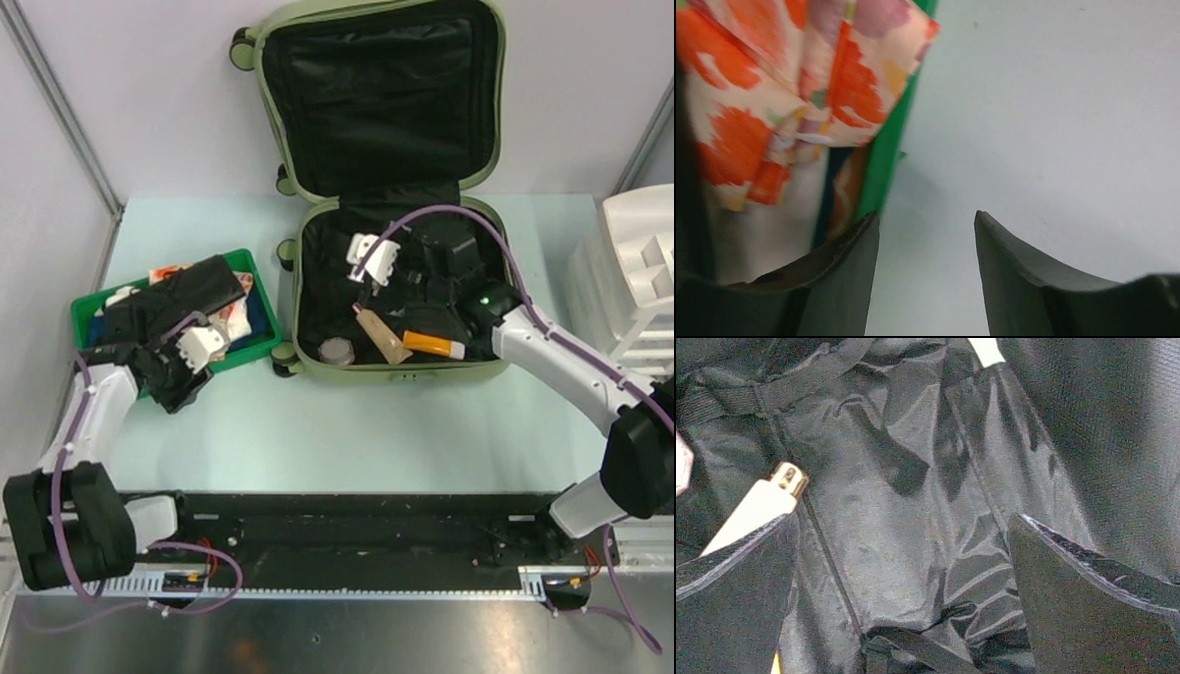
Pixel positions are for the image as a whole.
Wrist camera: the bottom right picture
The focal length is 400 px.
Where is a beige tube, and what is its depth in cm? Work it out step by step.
Position in the image: (753, 514)
Endpoints: (701, 552), (803, 473)
Size in the image = √((803 - 701)² + (552 - 473)²) = 129 px
Actual size ≈ 9.2 cm
Distance from the camera = focal length × actual size / size in the image = 400 × 9.2 / 129 = 28.5 cm
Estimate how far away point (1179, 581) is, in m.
0.38
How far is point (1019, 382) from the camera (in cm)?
42.7
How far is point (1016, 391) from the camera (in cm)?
41.6
